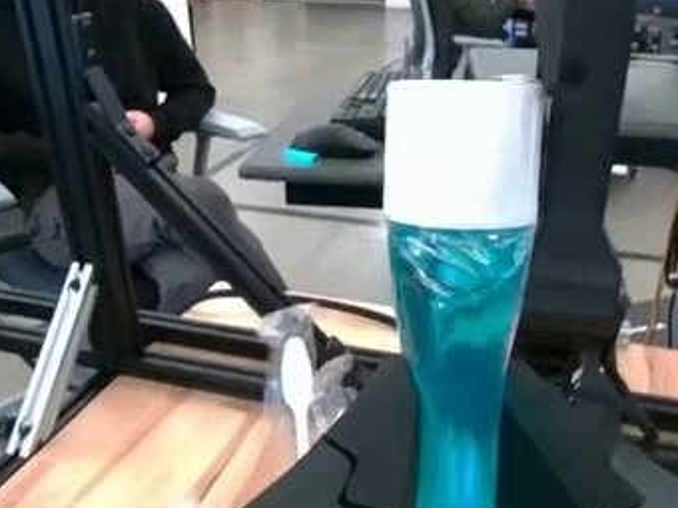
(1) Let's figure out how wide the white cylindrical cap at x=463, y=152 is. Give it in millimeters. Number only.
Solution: 21
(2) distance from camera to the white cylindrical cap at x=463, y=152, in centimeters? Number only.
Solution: 8.5
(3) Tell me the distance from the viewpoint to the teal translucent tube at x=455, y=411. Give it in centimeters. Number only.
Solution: 9.0
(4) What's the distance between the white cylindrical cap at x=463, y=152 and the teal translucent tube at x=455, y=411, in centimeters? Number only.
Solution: 3.6
